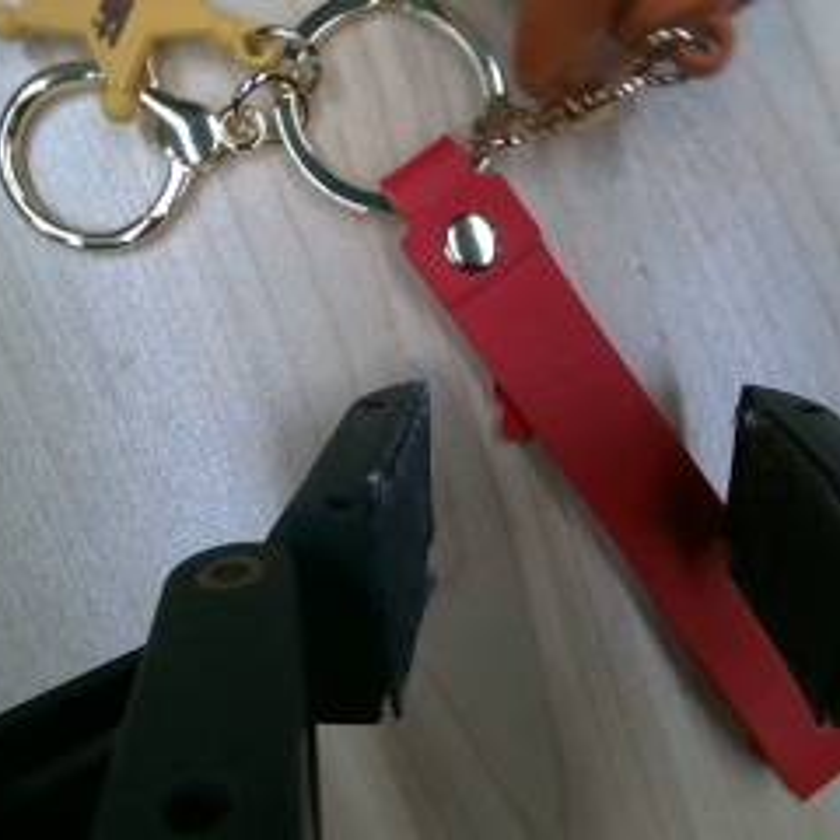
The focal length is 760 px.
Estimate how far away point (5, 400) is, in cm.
10.1
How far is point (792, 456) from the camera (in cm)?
8.0
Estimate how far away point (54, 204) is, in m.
0.100
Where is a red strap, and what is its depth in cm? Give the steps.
Position in the image: (579, 404)
Edge pixels: (412, 163), (827, 782)
Apparent size = √((827 - 412)² + (782 - 163)²) = 745 px
Physical size ≈ 10.9 cm
Distance = focal length · physical size / apparent size = 760 · 10.9 / 745 = 11.1 cm
